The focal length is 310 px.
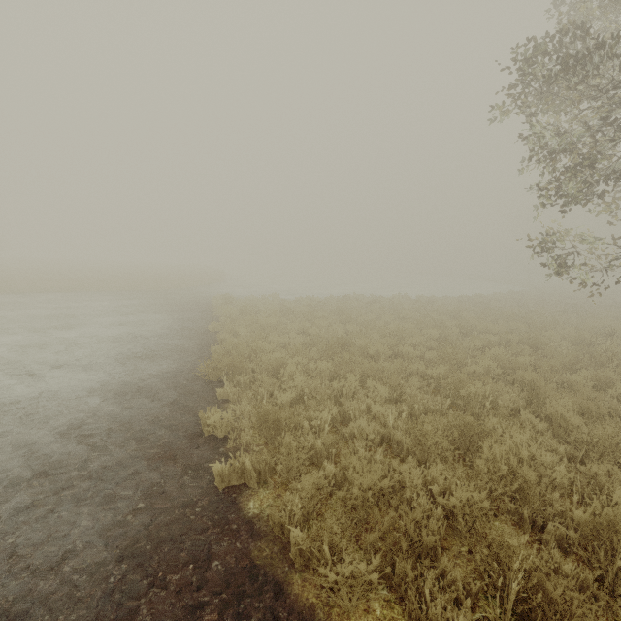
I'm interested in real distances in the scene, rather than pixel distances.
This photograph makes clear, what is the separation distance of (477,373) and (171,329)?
10.1 m

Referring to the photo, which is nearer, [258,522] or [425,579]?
[425,579]

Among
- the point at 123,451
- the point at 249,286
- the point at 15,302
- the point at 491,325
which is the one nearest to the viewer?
the point at 123,451

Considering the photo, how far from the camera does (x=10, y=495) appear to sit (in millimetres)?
3678

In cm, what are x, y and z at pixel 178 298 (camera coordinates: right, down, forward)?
(-813, -74, 1906)

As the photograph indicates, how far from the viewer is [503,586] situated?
8.61 ft

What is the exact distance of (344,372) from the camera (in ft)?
22.7

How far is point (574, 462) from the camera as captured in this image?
15.0 ft

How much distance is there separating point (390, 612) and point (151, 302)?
17749 millimetres

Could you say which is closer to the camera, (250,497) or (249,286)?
(250,497)

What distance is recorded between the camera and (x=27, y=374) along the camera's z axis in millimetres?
7188

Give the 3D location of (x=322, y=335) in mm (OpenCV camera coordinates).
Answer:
(403, 822, 10320)

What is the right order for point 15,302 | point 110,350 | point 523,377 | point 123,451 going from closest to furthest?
point 123,451 < point 523,377 < point 110,350 < point 15,302

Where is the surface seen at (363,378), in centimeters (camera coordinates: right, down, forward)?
(115, 149, 678)

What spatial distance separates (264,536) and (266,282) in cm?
3077

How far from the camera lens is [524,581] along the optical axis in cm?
247

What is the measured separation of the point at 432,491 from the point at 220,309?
11.2 metres

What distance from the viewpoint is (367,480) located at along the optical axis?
326 cm

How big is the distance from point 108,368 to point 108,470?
14.0 feet

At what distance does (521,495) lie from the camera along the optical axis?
363 centimetres

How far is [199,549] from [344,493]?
5.05ft

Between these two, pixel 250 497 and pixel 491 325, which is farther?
pixel 491 325

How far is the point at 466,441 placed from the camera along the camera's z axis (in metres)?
4.57
